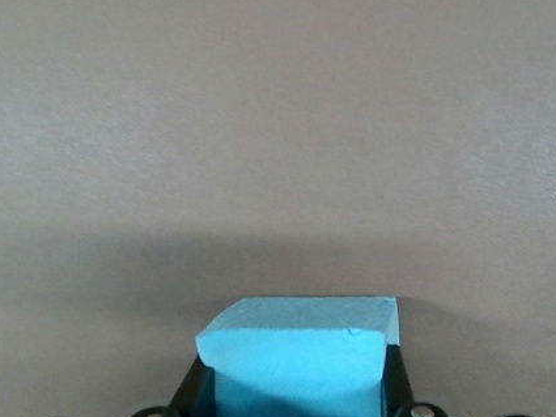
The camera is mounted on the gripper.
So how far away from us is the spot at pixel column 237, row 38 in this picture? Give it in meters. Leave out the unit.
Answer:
0.211
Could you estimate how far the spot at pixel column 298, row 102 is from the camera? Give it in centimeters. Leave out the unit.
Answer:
20.4
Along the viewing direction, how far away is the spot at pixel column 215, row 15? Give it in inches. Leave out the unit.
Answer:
8.4
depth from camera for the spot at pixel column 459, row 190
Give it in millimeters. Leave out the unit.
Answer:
187
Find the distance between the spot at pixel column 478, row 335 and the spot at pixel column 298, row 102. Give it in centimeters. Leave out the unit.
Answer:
11.4
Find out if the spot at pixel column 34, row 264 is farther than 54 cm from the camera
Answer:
no
